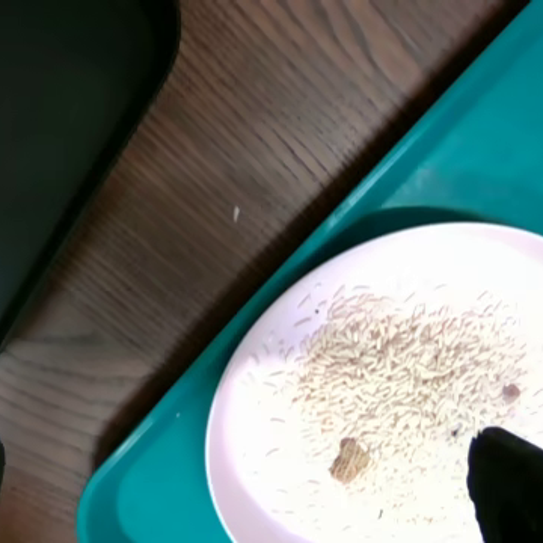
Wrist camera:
* **lateral move to align with the bowl near <480, 257>:** Right: 9.6 cm.
* **tool tip to the bowl near <480, 257> along axis:** 10.6 cm.
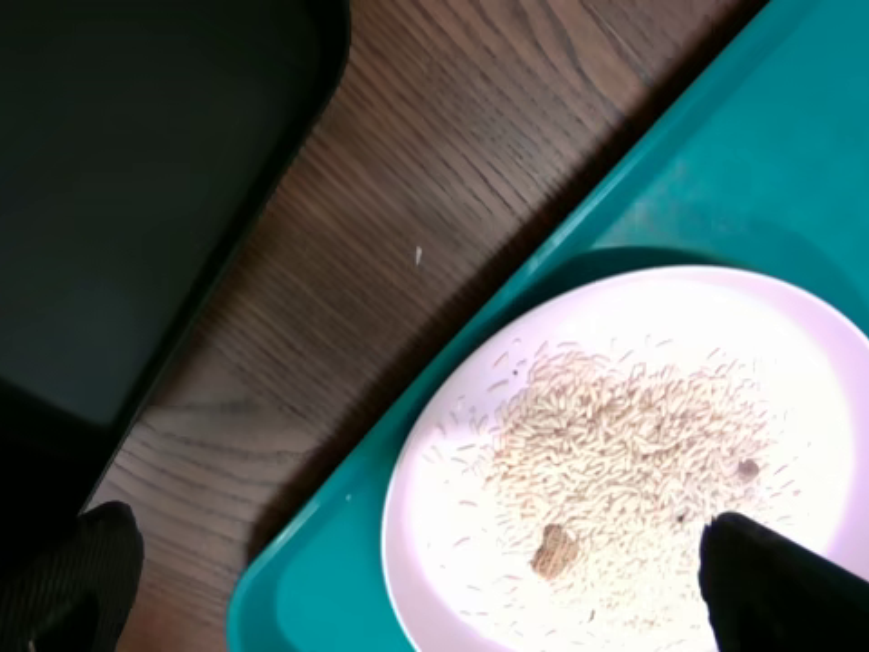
* **lateral move to align with the bowl near <717, 308>:** Right: 9.5 cm.
* **tool tip to the bowl near <717, 308> along axis:** 10.3 cm.
